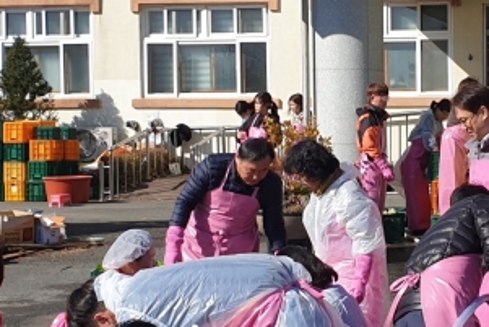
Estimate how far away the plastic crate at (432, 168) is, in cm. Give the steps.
Opposite edges: (434, 151), (431, 180)
Actual size ≈ 36.1 cm
Size in the image = √((434 − 431)² + (180 − 151)²) = 29 px
Focal length ≈ 1330 px
Distance from the camera = focal length × actual size ÷ size in the image = 1330 × 36.1 ÷ 29 = 1655.6 cm
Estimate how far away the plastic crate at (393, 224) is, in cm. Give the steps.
Opposite edges: (393, 208), (395, 243)
Actual size ≈ 37.4 cm
Size in the image = √((395 − 393)² + (243 − 208)²) = 35 px
Distance from the camera = focal length × actual size ÷ size in the image = 1330 × 37.4 ÷ 35 = 1421.2 cm
